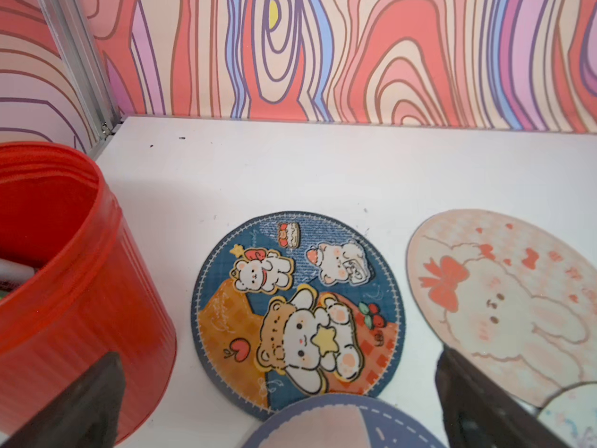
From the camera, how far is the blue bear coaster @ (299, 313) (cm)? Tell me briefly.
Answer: Approximately 26.5 cm.
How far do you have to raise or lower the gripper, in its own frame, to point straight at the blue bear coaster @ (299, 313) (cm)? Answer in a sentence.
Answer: The up/down offset of the blue bear coaster @ (299, 313) from the tool axis, in the end effector's frame, is 11.8 cm down.
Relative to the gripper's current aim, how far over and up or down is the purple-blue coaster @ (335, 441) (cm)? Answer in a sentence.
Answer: That's 3.9 cm to the right and 14.0 cm down.
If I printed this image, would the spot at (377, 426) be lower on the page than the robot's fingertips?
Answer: Yes.
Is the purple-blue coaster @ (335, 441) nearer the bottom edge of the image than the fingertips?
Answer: Yes.
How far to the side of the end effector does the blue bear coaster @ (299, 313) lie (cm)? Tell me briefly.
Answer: Probably 2.0 cm to the right.
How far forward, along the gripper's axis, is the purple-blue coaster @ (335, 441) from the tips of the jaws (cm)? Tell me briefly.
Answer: Approximately 5.2 cm.
